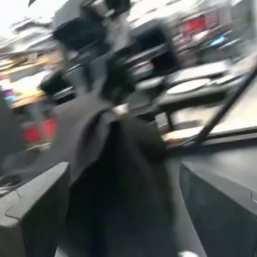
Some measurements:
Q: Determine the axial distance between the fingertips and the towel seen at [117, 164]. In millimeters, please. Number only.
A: 51
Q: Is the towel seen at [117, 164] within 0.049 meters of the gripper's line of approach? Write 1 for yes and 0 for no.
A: 1
